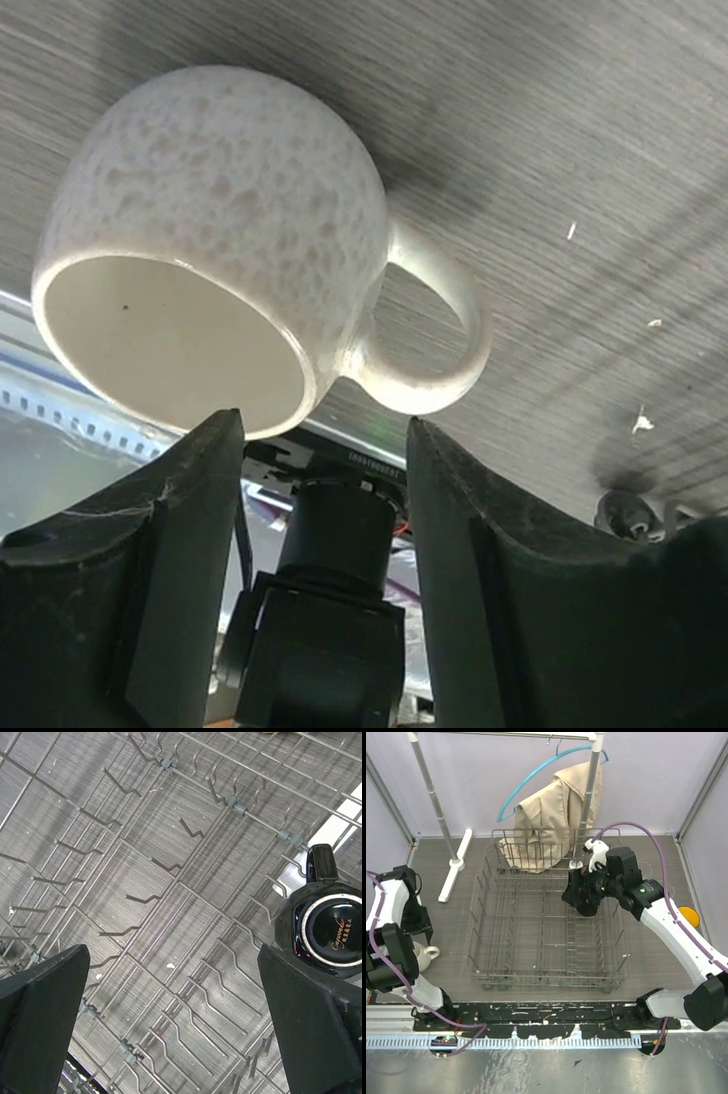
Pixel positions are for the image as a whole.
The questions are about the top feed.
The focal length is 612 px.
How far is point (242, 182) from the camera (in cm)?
13.9
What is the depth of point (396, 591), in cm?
47.3
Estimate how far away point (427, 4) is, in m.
0.159
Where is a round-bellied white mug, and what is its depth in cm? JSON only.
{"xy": [223, 214], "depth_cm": 13.5}
